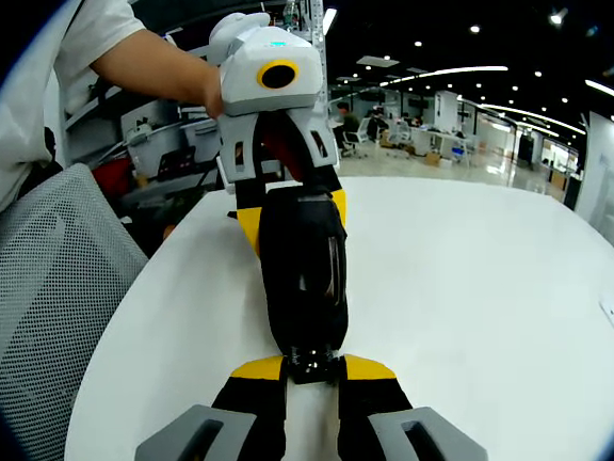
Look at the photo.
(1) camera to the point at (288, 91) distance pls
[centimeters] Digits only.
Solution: 13.6
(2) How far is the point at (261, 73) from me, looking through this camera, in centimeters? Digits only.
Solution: 11.8
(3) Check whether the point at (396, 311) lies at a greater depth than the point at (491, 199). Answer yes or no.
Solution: No
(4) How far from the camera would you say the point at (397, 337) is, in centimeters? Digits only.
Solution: 14.0
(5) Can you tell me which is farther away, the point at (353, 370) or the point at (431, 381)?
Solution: point at (431, 381)
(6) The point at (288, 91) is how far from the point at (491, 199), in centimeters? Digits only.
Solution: 49.2
